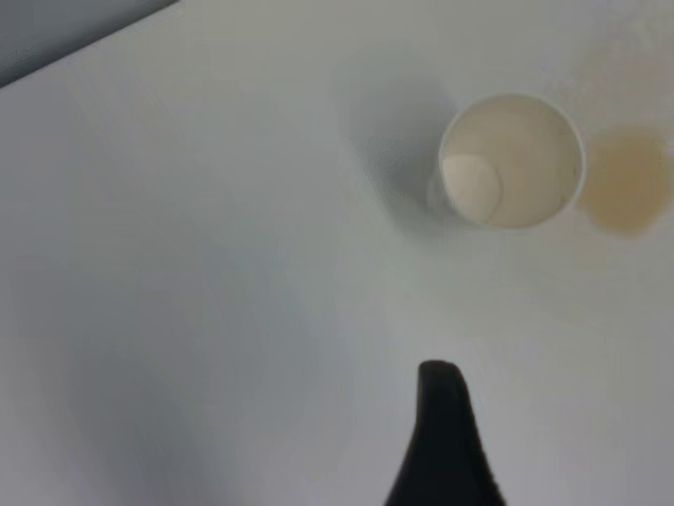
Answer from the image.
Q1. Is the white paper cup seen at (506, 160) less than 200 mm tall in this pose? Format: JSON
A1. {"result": true}

